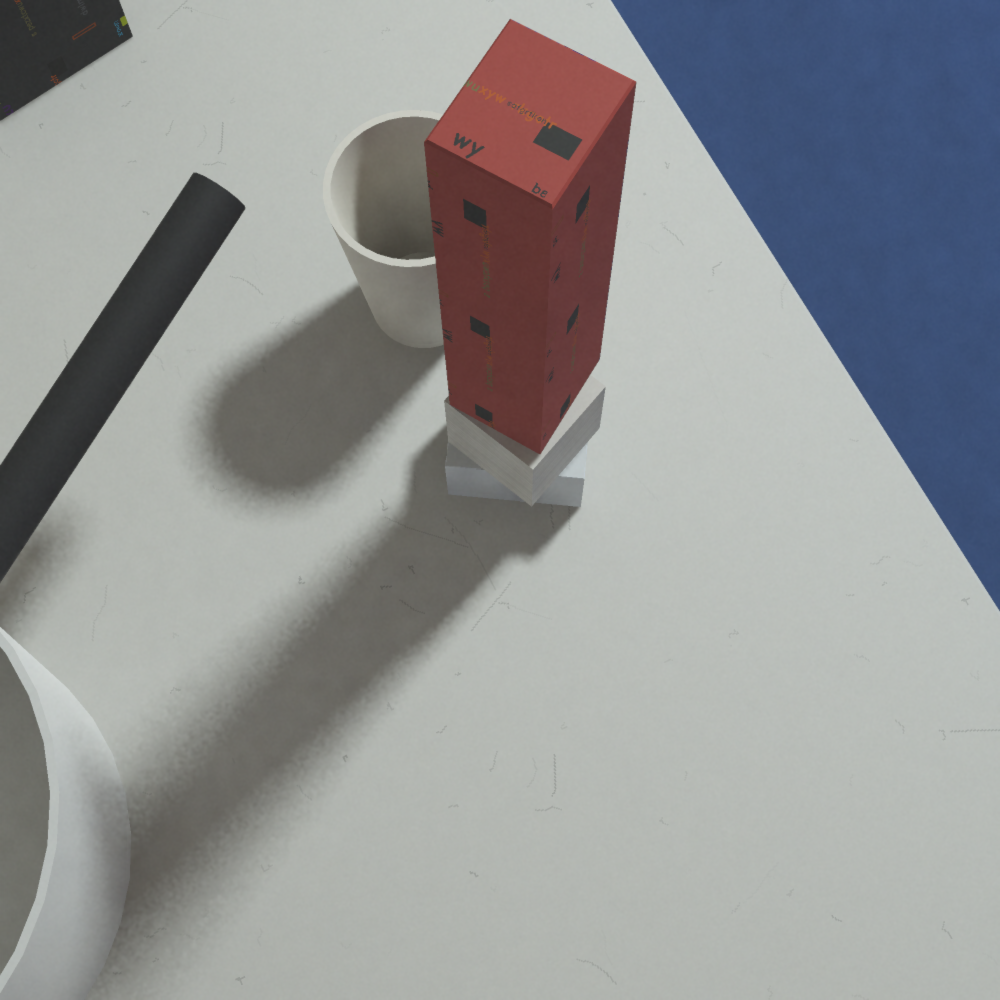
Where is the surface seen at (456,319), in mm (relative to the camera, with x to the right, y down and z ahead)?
(-14, -59, 512)

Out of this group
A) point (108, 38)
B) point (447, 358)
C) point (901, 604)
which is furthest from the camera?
point (108, 38)

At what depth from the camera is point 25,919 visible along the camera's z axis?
1.984 ft

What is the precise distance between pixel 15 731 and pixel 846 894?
336 millimetres

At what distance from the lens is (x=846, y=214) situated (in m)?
1.036

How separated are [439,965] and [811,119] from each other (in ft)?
2.098

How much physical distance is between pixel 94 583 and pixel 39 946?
0.182 meters

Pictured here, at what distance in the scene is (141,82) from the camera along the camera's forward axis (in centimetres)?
73.0

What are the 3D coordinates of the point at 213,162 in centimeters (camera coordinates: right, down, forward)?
(-13.1, -15.5, 71.6)

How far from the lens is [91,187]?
712mm

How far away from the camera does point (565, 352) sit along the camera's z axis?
526 mm

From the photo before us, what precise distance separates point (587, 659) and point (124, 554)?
7.82 inches

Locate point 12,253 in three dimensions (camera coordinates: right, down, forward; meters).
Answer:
(-0.219, -0.111, 0.702)

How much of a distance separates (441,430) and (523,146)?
268 mm

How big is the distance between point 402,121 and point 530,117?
20.7cm

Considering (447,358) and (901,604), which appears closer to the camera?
(447,358)

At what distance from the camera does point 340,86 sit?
729mm

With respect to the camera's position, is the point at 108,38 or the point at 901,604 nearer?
the point at 901,604

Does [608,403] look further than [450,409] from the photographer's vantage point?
Yes

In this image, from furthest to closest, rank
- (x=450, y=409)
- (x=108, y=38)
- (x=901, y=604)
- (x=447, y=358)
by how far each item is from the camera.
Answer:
1. (x=108, y=38)
2. (x=901, y=604)
3. (x=450, y=409)
4. (x=447, y=358)

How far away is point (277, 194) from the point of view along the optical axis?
71.1cm

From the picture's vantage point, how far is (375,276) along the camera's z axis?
610 mm

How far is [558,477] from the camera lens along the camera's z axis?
62.9cm
